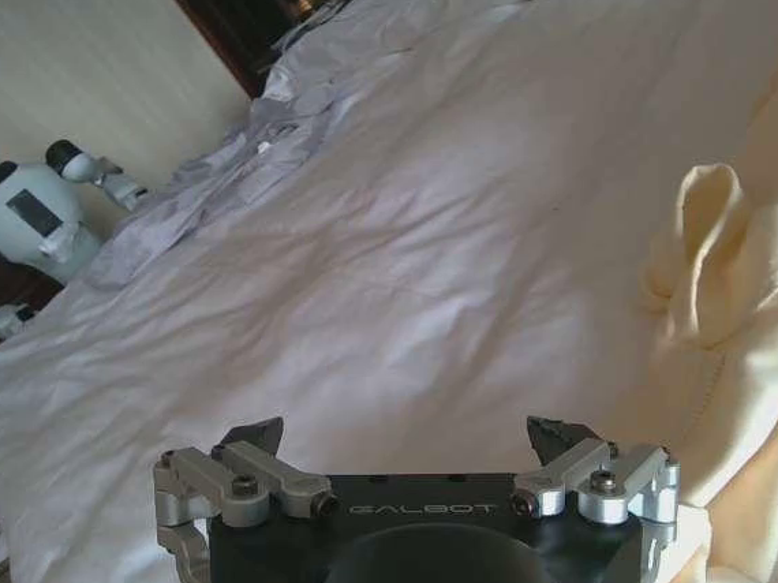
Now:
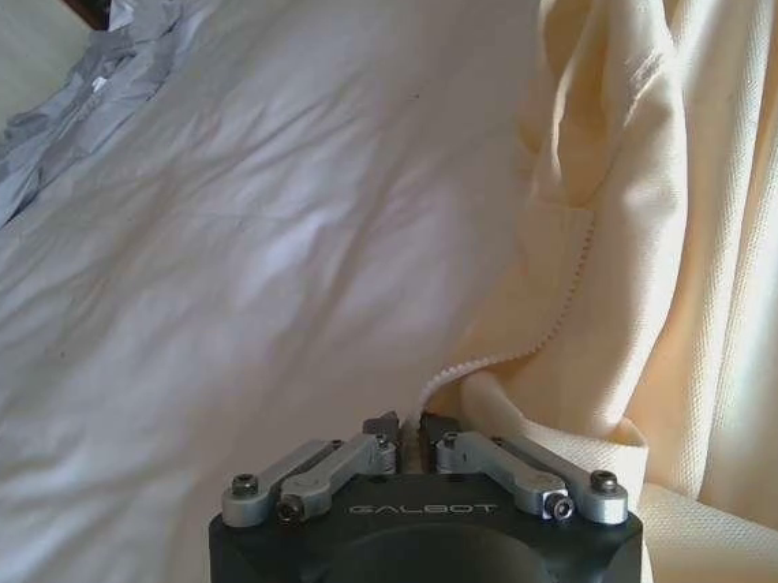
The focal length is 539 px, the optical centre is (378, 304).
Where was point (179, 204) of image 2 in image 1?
[336, 267]
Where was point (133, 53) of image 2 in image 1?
[295, 125]
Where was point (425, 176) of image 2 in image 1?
[560, 284]
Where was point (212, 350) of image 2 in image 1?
[360, 396]
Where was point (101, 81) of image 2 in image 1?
[266, 145]
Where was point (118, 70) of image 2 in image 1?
[280, 137]
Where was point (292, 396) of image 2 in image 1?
[431, 446]
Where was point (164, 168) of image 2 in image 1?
[319, 231]
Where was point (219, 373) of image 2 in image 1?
[365, 416]
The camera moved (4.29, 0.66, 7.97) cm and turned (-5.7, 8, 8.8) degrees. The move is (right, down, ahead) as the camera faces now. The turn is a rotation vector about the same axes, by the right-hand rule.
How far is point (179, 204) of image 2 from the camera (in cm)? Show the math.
Match in image 1: (336, 267)
Lens distortion: small
With the camera's turn undone = (336, 267) rotated by (5.7, -8, -8.8) degrees = (249, 224)
Parallax in x = 249 − 179 = 70 px
Pixels from centre = 249 − 378 = -129 px
Depth = (focal length × move right − pixels from centre × move ahead) ÷ parallax = (539 × 4.29 − (-129) × 7.97) ÷ 70 = (2312.31 − (-1028.13)) ÷ 70 = 3340.44 ÷ 70 = 47.7 cm
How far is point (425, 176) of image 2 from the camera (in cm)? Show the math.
Match in image 1: (560, 284)
Lens distortion: small
With the camera's turn undone = (560, 284) rotated by (5.7, -8, -8.8) degrees = (472, 210)
Parallax in x = 472 − 425 = 47 px
Pixels from centre = 472 − 378 = 94 px
Depth = (focal length × move right − pixels from centre × move ahead) ÷ parallax = (539 × 4.29 − 94 × 7.97) ÷ 47 = (2312.31 − 749.18) ÷ 47 = 1563.13 ÷ 47 = 33.3 cm
